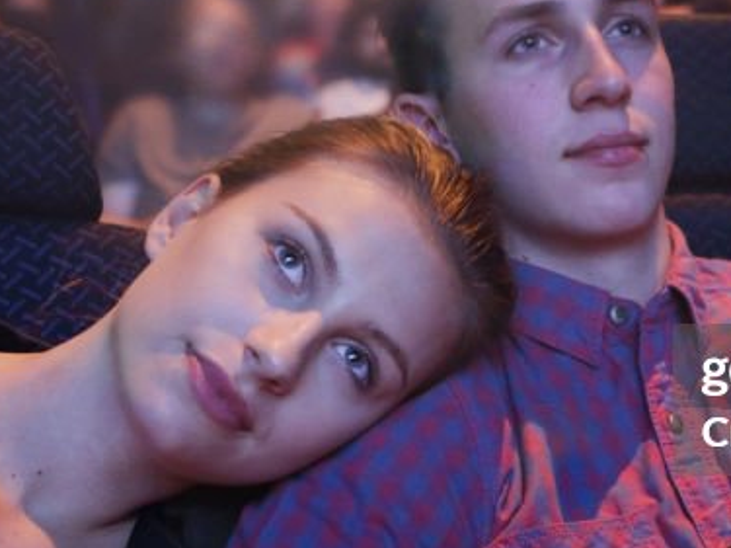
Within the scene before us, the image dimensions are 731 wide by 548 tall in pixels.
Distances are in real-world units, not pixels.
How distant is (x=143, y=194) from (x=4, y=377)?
289 cm

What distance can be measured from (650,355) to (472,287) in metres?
0.18

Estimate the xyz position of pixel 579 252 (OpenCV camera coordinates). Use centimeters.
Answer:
(18, -2, 133)

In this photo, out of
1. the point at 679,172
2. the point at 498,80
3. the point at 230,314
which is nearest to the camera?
the point at 230,314

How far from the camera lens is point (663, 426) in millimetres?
1251

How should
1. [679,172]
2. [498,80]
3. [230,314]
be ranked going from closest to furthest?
[230,314]
[498,80]
[679,172]

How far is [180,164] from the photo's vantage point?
167 inches

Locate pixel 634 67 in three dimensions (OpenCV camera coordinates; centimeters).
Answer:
(22, -17, 131)

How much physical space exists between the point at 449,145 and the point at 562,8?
0.52ft

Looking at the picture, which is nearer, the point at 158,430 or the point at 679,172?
the point at 158,430

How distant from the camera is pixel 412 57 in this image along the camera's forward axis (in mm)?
1420

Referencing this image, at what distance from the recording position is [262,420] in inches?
44.0

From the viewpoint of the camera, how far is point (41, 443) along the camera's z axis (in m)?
1.21

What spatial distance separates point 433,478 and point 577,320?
203mm

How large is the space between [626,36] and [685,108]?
336mm

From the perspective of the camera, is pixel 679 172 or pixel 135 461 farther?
pixel 679 172

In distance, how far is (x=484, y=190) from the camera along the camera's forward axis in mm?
1265

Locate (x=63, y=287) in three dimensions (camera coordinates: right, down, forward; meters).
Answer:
(-0.25, 0.01, 1.38)

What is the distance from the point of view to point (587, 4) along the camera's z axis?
1.30 metres

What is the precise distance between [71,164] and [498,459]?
1.63 ft

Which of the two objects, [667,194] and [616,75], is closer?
[616,75]

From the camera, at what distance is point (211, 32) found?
465 cm

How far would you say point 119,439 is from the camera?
1.20 meters
